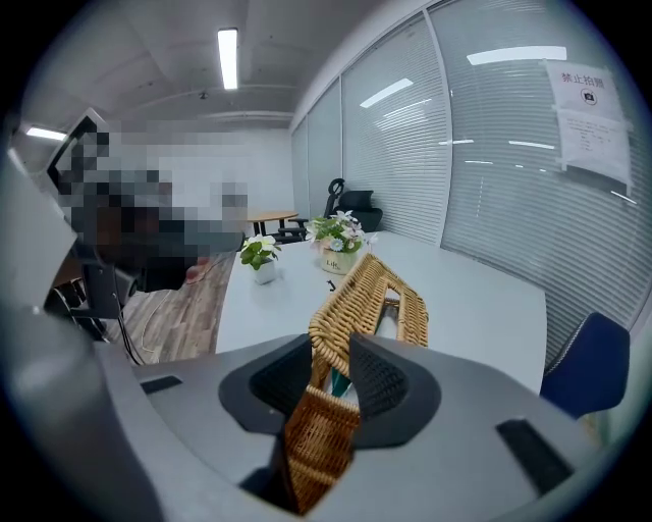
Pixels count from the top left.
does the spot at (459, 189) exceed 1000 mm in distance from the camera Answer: No
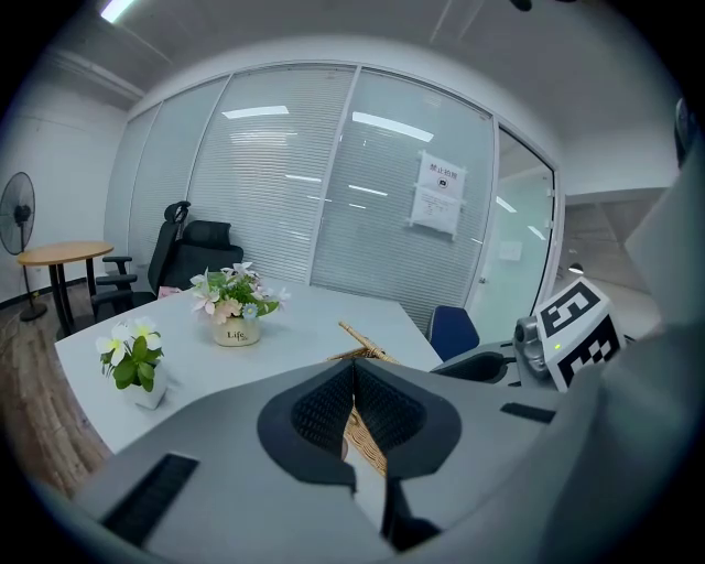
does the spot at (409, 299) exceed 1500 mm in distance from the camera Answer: No
